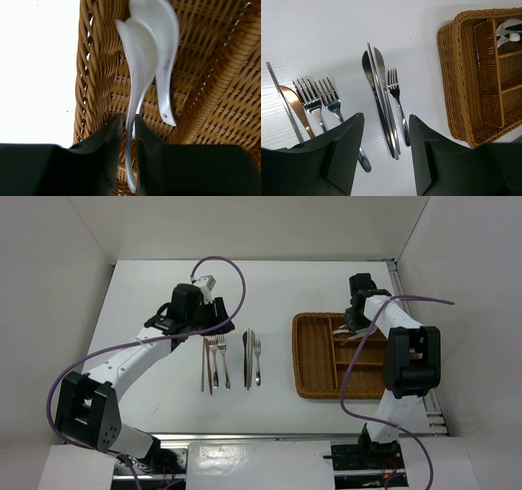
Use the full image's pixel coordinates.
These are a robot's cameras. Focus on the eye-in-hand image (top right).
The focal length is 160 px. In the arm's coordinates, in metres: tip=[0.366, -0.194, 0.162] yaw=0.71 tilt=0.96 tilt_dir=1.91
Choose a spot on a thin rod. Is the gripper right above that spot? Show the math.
Thin rod: at (281, 95)
Spot straight below the gripper: (350, 107)
Offset right in the picture ≈ -0.101 m
Offset up in the picture ≈ 0.020 m
Picture right, in the arm's axes = (cos(yaw), sin(yaw)) = (cos(0.71), sin(0.71)) = (0.758, 0.652)
Picture up, in the arm's axes = (-sin(yaw), cos(yaw)) = (-0.652, 0.758)
Move = offset right × picture right + offset up × picture up = -0.101 × (0.758, 0.652) + 0.020 × (-0.652, 0.758) = (-0.090, -0.051) m
Goal = tip + move = (0.366, -0.194) + (-0.090, -0.051) = (0.276, -0.245) m
Distance to move = √((-0.090)² + (-0.051)²) = 0.103 m
Lined up (within 0.02 m)? 0.103 ≥ 0.02, so no
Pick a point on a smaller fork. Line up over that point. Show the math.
Smaller fork: at (396, 93)
Spot straight below the gripper: (350, 107)
Offset right in the picture ≈ 0.090 m
Offset up in the picture ≈ 0.024 m
Picture right, in the arm's axes = (cos(yaw), sin(yaw)) = (cos(0.71), sin(0.71)) = (0.758, 0.652)
Picture up, in the arm's axes = (-sin(yaw), cos(yaw)) = (-0.652, 0.758)
Move = offset right × picture right + offset up × picture up = 0.090 × (0.758, 0.652) + 0.024 × (-0.652, 0.758) = (0.053, 0.077) m
Goal = tip + move = (0.366, -0.194) + (0.053, 0.077) = (0.419, -0.117) m
Distance to move = √(0.053² + 0.077²) = 0.093 m
Lined up before the move (within 0.02 m)? 0.093 ≥ 0.02, so no
